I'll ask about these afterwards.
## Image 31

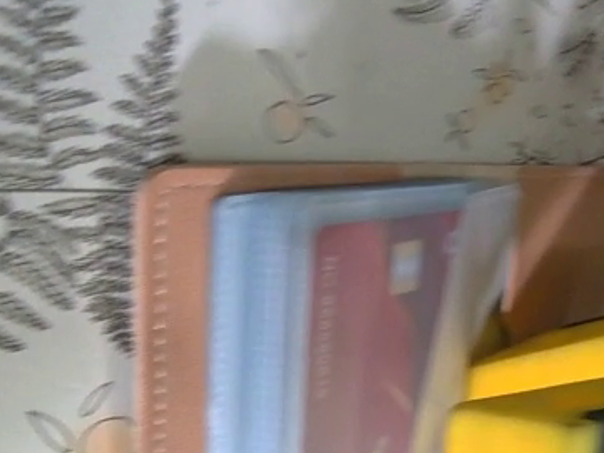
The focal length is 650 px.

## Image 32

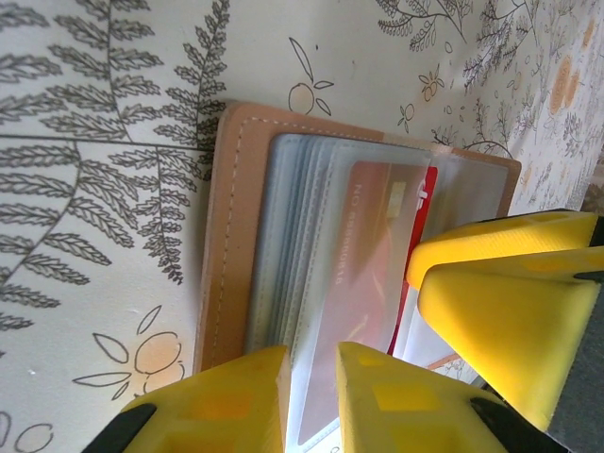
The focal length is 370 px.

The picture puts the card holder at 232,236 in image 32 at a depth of 3.0 in.
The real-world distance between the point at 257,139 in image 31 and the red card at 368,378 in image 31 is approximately 2.1 in.
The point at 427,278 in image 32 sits 4.0 in from the camera.
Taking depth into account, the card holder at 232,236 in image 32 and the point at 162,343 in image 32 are 1.1 in apart.
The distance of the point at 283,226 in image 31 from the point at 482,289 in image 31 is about 2.6 in.
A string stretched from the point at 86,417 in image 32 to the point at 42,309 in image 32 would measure 1.0 in.
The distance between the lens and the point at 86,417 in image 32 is 2.9 in.
